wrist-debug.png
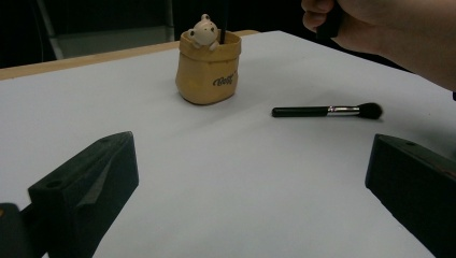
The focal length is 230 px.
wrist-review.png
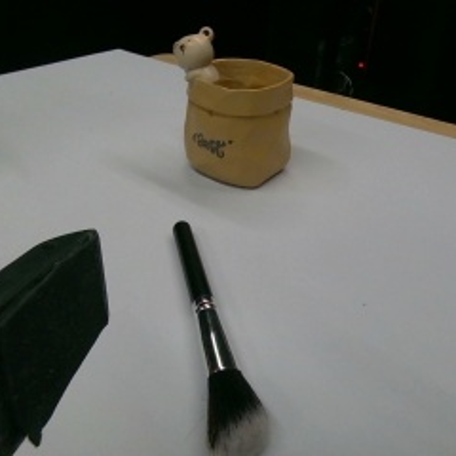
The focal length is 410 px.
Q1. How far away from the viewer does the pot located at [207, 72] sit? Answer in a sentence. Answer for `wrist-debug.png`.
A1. It's about 11 inches away.

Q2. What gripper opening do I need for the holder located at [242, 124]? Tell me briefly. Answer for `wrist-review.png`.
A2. Around 3 inches, I'd say.

